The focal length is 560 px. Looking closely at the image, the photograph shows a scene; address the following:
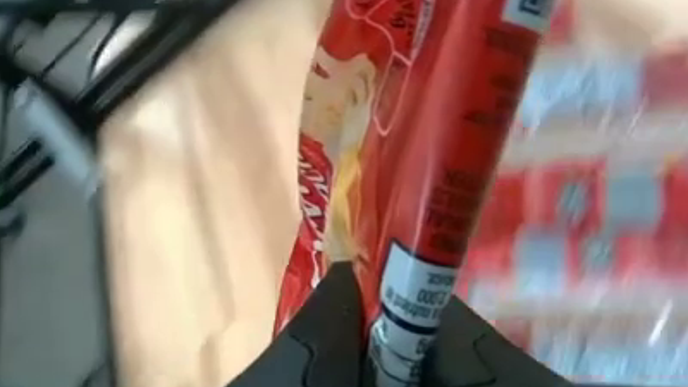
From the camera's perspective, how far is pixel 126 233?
602 mm

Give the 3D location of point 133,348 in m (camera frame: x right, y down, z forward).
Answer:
(-0.202, 0.148, 0.519)

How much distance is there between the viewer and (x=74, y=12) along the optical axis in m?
0.60

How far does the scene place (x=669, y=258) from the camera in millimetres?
310

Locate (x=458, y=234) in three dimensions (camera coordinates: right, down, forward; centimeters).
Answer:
(1.4, 0.5, 6.8)

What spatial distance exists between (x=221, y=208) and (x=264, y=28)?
0.732ft

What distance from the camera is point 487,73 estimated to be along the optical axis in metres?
0.06

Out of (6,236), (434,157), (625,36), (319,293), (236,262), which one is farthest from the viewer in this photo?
(6,236)

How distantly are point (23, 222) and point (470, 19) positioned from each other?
2.72 m

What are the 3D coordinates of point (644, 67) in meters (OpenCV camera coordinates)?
(0.195, -0.082, 0.374)

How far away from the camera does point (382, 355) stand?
7.3cm

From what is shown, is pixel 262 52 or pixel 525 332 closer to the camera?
pixel 525 332

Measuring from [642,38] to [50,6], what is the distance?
1.873ft

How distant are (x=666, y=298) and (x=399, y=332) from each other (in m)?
0.28

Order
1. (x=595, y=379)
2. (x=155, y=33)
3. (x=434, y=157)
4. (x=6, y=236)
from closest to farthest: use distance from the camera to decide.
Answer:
(x=434, y=157) < (x=595, y=379) < (x=155, y=33) < (x=6, y=236)

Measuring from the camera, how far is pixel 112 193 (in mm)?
649

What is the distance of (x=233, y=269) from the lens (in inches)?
19.58

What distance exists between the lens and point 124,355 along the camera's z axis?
1.709 feet

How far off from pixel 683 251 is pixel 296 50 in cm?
40.0

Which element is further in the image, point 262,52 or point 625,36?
point 262,52

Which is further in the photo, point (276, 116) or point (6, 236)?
point (6, 236)

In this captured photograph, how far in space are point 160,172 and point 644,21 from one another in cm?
47.7

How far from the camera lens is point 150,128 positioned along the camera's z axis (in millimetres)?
664
